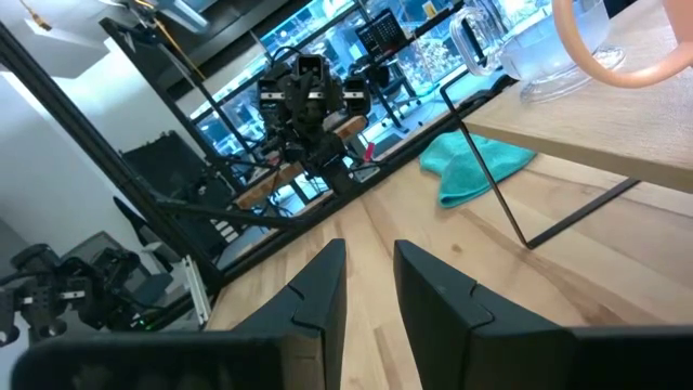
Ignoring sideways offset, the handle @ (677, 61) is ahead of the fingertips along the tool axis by 4.5cm.
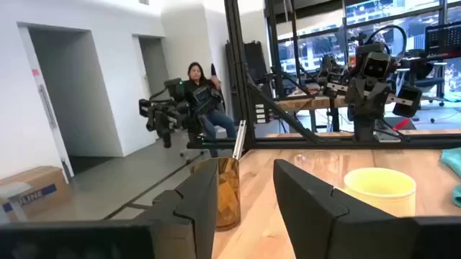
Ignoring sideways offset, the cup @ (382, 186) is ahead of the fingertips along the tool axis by 20.5cm.
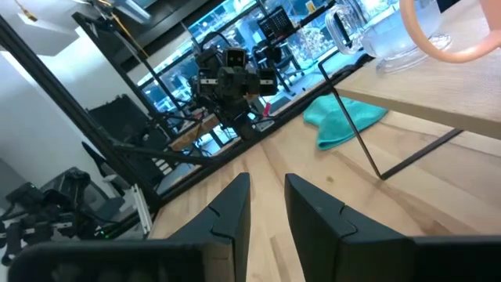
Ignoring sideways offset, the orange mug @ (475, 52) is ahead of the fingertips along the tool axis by 4.7cm.
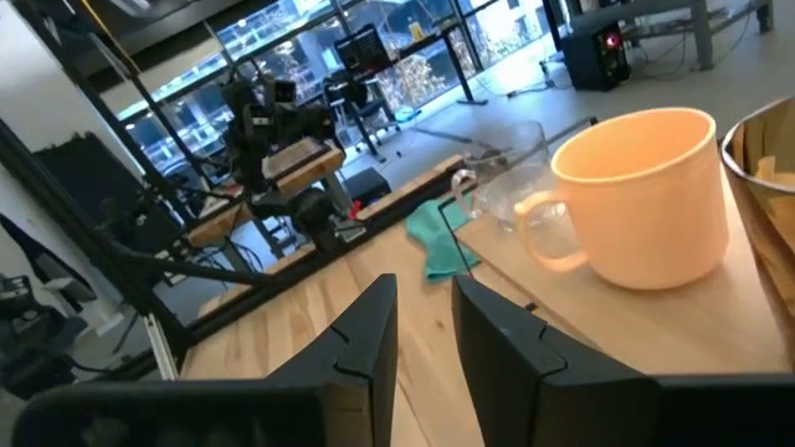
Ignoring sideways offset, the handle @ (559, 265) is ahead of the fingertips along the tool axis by 15.4cm.
